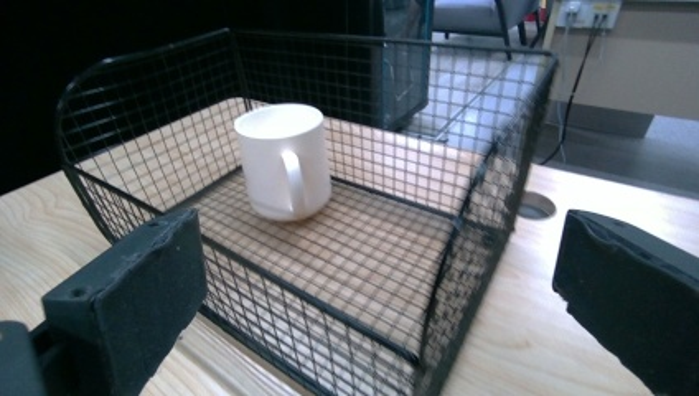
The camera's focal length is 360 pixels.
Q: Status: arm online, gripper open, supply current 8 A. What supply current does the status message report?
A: The reported supply current is 8 A.
Q: What's the length of the vector from point [521, 299] to the mug at [282, 160], in inches? Number only.
A: 8.7
Q: Estimate the distance from the camera to point [521, 299]. I need it in inches. Number only.
A: 10.8
Q: I'd like the distance from the camera to the mug at [282, 160]. I need it in inches. Number only.
A: 12.0
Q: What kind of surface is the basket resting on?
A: A light wood-grain tabletop
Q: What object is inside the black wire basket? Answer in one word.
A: Mug
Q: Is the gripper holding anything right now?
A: No, the gripper's jaws are open and nothing is between them.
